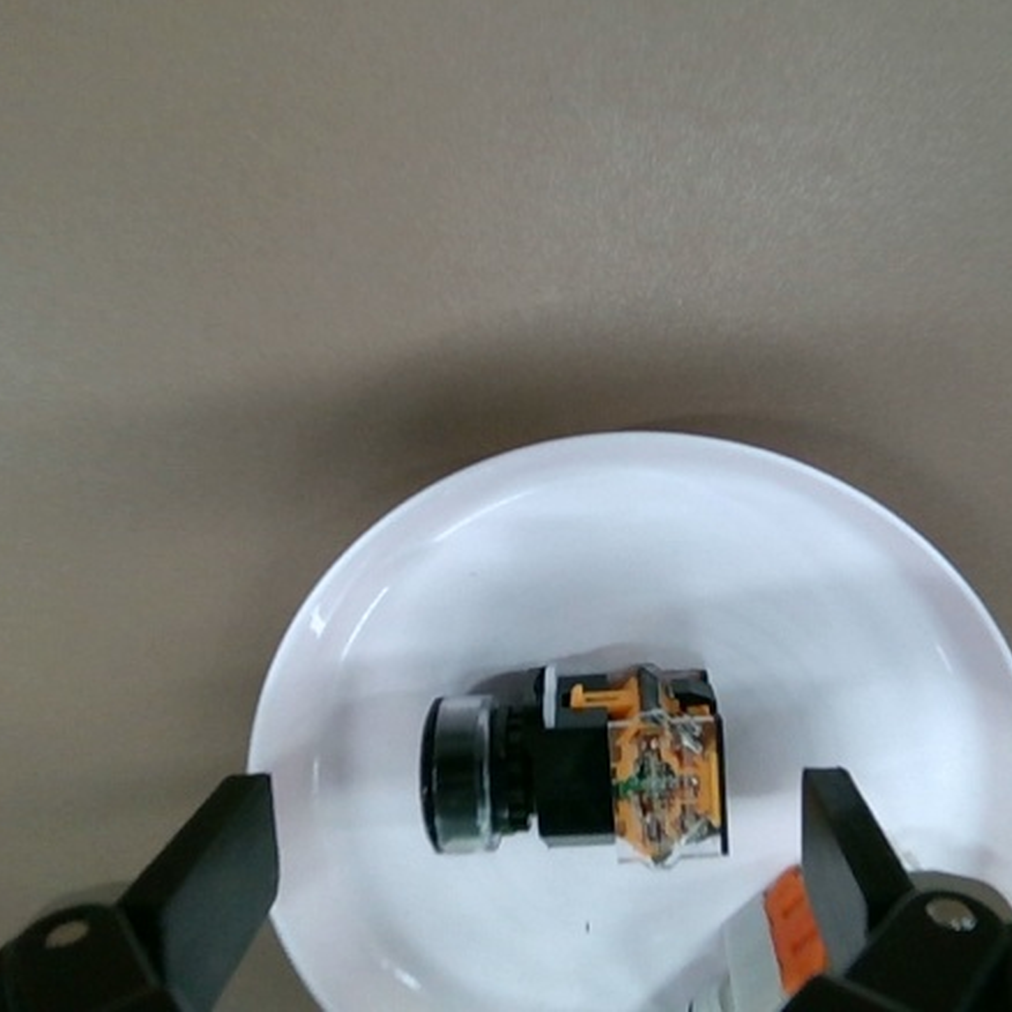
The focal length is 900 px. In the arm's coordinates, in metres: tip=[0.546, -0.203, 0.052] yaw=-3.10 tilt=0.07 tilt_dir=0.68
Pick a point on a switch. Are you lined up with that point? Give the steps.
Switch: at (574, 761)
Going straight down, the gripper lands at: (556, 700)
Offset right in the image ≈ 0.005 m
Offset up in the image ≈ -0.011 m
Image right, in the arm's axes = (cos(yaw), sin(yaw)) = (cos(-3.10), sin(-3.10)) = (-0.999, -0.042)
Image up, in the arm's axes = (-sin(yaw), cos(yaw)) = (0.042, -0.999)
Move = offset right × image right + offset up × image up = 0.005 × (-0.999, -0.042) + (-0.011) × (0.042, -0.999) = (-0.005, 0.011) m
Target = tip + move = (0.546, -0.203) + (-0.005, 0.011) = (0.541, -0.192) m
Distance to move = √((-0.005)² + 0.011²) = 0.012 m
Lined up (within 0.02 m)? 0.012 < 0.02, so yes
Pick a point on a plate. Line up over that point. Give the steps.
Plate: at (777, 574)
Going straight down, the gripper lands at: (556, 700)
Offset right in the image ≈ 0.051 m
Offset up in the image ≈ 0.025 m
Image right, in the arm's axes = (cos(yaw), sin(yaw)) = (cos(-3.10), sin(-3.10)) = (-0.999, -0.042)
Image up, in the arm's axes = (-sin(yaw), cos(yaw)) = (0.042, -0.999)
Move = offset right × image right + offset up × image up = 0.051 × (-0.999, -0.042) + 0.025 × (0.042, -0.999) = (-0.050, -0.027) m
Target = tip + move = (0.546, -0.203) + (-0.050, -0.027) = (0.496, -0.230) m
Distance to move = √((-0.050)² + (-0.027)²) = 0.057 m
Lined up already (within 0.02 m)? 0.057 ≥ 0.02, so no
